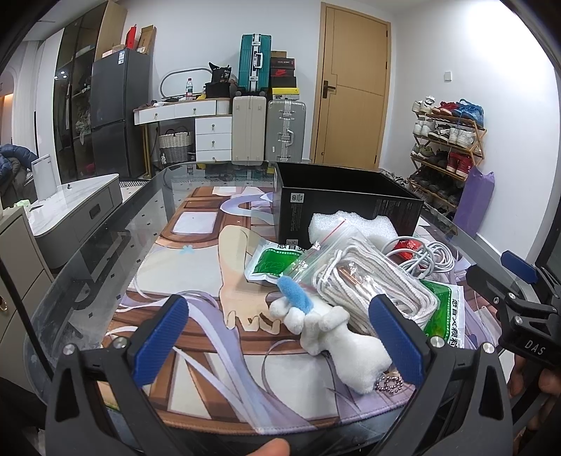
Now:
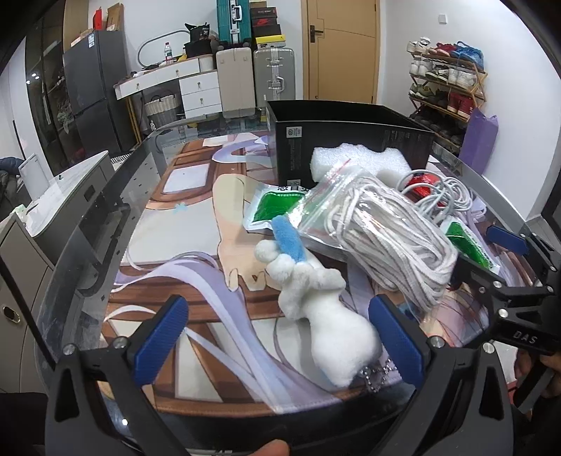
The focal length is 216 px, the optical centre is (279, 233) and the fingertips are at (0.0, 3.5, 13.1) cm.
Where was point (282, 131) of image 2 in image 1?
[287, 196]
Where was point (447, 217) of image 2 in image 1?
[426, 278]
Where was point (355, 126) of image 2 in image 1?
[351, 195]
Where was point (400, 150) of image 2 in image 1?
[389, 217]
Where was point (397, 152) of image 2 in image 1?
[386, 219]
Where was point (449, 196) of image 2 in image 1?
[430, 259]
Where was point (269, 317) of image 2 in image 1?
[260, 354]
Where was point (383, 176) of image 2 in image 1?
[372, 240]
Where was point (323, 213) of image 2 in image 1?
[312, 270]
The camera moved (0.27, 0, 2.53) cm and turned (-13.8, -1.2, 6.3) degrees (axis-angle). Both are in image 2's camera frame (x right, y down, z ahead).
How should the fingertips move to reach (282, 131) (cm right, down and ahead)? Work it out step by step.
In image 1: (287, 196)
Lens distortion: small
Without the rotation = (287, 196) rotated by (13.8, 1.2, -6.3) degrees = (285, 138)
Disparity in y = 138 - 131 = 7 px, too small to triangulate
Estimated depth ≈ 15.7 cm
Right of the camera ≈ 0.3 cm
Down from the camera ≈ -8.0 cm
Offset = (right, down, depth) - fingertips = (0.3, -8.0, 15.7) - (0.0, 3.5, 13.1) = (0.3, -11.5, 2.6) cm
Between the fingers? no
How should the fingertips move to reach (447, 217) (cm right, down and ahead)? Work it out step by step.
In image 1: (426, 278)
Lens distortion: too large to triangulate
Estimated depth ≈ 14.7 cm
Right of the camera ≈ 14.8 cm
Down from the camera ≈ -1.4 cm
Offset = (right, down, depth) - fingertips = (14.8, -1.4, 14.7) - (0.0, 3.5, 13.1) = (14.8, -4.9, 1.6) cm
Between the fingers? no
